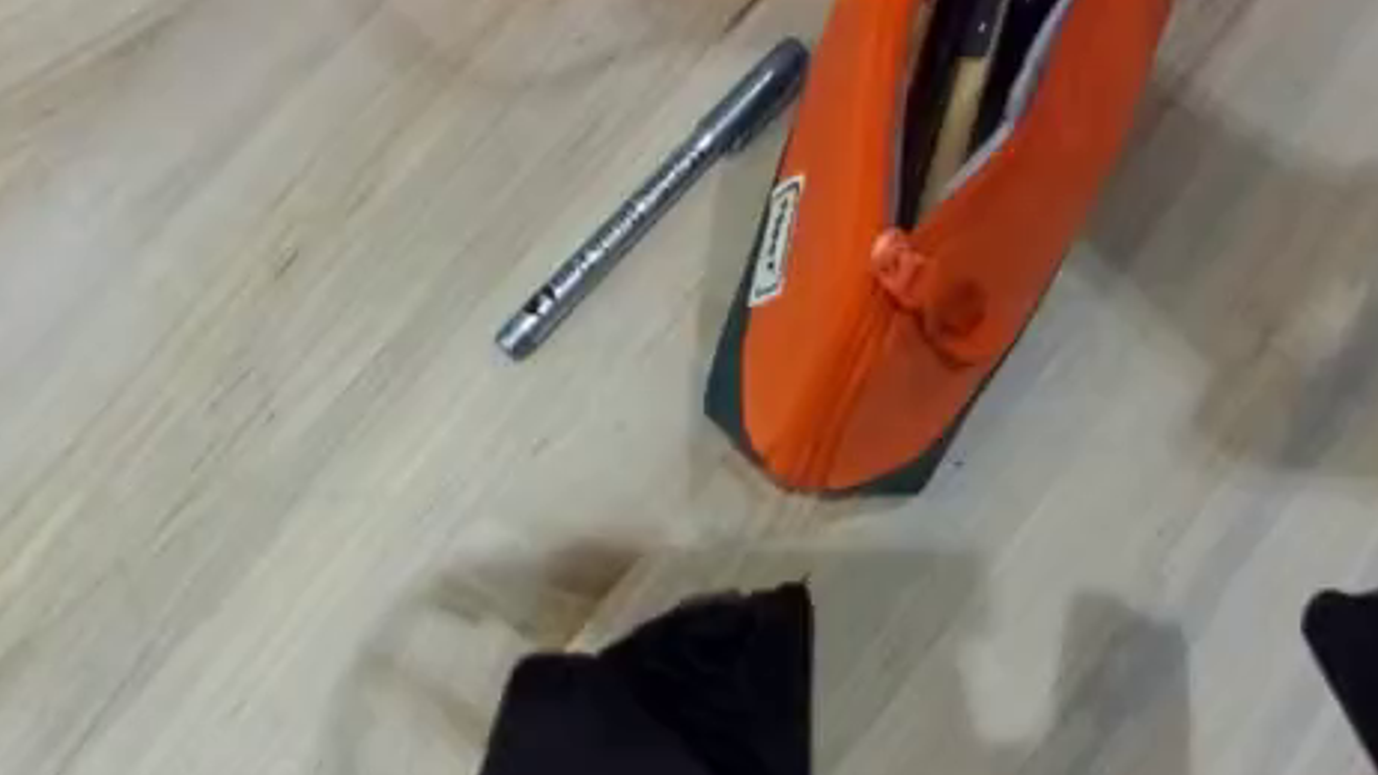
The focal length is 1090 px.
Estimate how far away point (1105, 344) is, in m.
0.370
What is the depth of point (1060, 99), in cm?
28.1
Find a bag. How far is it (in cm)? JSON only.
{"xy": [896, 254], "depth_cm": 26.6}
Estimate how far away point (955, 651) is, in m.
0.352
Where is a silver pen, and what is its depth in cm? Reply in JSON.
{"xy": [651, 204], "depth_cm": 35.6}
